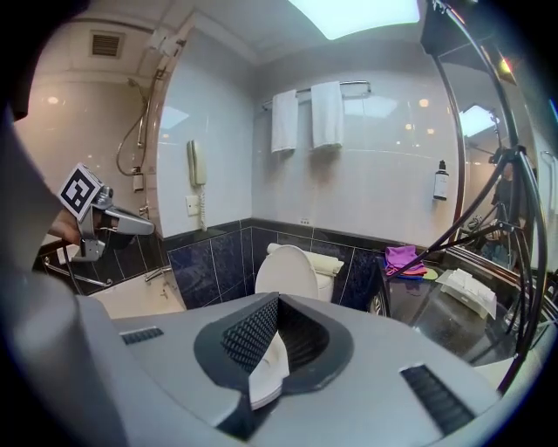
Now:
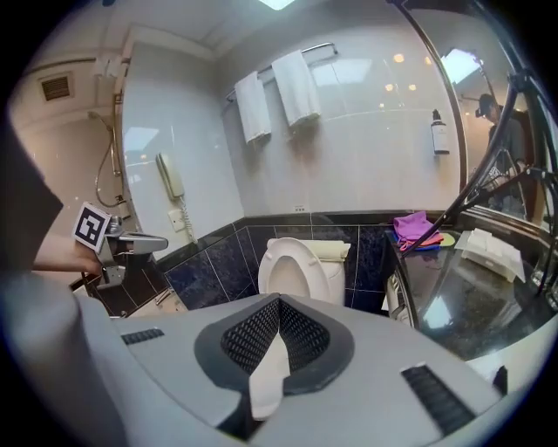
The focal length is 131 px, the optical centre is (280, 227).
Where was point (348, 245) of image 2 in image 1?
[341, 263]
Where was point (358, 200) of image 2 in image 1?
[358, 225]
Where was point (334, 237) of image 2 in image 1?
[330, 254]
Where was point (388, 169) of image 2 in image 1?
[389, 204]
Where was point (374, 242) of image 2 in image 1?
[365, 265]
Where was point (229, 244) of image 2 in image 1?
[232, 239]
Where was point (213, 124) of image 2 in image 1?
[244, 126]
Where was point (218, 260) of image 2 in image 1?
[219, 252]
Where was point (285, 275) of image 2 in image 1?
[281, 279]
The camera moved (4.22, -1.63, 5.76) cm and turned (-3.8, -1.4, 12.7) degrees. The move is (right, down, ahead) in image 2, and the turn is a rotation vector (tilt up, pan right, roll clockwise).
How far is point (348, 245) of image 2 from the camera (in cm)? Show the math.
In image 1: (341, 263)
Lens distortion: small
Without the rotation = (341, 263) rotated by (3.8, 1.4, -12.7) degrees = (350, 240)
Disparity in y = 240 - 245 = -5 px, too small to triangulate
Estimated depth ≈ 56.3 cm
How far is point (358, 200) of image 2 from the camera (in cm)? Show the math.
In image 1: (358, 225)
Lens distortion: too large to triangulate
Estimated depth ≈ 51.1 cm
